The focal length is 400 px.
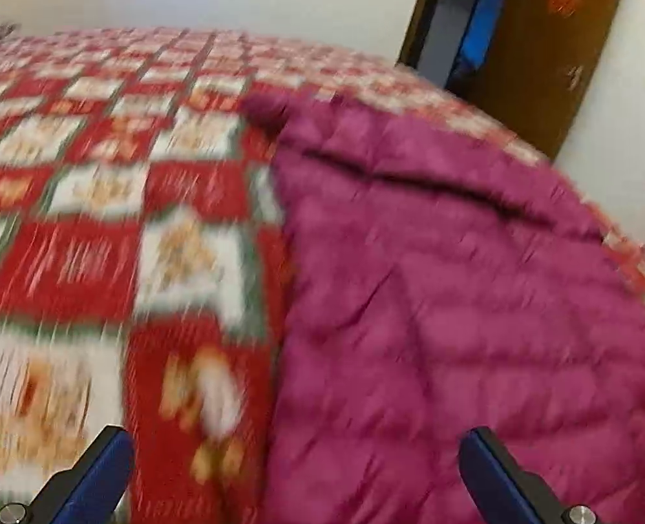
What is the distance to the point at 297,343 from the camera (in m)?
0.174

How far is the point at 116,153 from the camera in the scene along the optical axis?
0.300 m

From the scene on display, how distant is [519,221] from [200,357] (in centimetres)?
33.8

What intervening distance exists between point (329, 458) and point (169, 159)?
0.877ft

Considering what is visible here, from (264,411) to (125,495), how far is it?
64 mm

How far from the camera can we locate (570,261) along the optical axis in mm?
336

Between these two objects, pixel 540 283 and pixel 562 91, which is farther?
pixel 562 91

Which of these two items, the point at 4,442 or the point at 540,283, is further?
the point at 540,283

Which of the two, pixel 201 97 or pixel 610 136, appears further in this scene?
pixel 610 136

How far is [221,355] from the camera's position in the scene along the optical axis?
16.5cm

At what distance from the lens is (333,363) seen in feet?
0.567

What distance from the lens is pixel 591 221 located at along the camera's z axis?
44.5 centimetres

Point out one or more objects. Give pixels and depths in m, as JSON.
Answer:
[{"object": "brown door", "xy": [542, 32], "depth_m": 2.038}, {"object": "magenta quilted puffer jacket", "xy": [452, 335], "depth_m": 0.208}]

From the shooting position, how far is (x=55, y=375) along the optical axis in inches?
5.14

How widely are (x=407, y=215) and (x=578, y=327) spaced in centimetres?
15.5

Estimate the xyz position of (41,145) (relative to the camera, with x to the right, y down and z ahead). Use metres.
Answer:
(-0.256, -0.119, 0.292)

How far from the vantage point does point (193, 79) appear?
54.4cm

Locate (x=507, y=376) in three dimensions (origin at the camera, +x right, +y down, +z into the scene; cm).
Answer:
(10.3, 6.0, 19.6)
